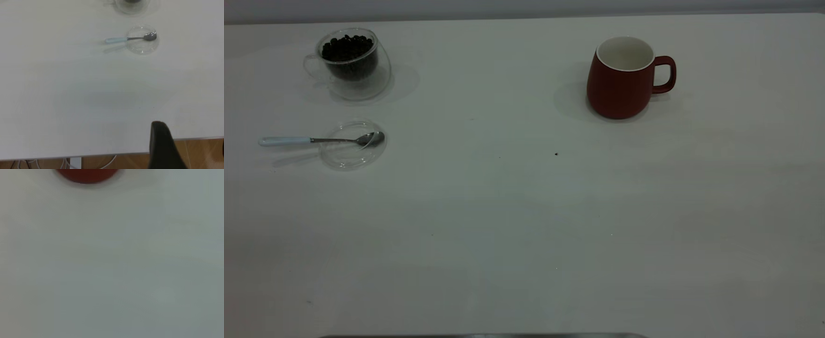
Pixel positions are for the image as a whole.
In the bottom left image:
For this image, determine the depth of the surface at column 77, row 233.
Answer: 0.53 m from the camera.
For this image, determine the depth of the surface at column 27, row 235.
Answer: 0.54 m from the camera.
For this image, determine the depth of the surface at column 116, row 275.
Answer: 0.50 m from the camera.
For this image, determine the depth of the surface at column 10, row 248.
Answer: 0.53 m from the camera.
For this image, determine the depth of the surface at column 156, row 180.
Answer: 0.57 m from the camera.
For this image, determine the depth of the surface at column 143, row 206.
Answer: 0.55 m from the camera.
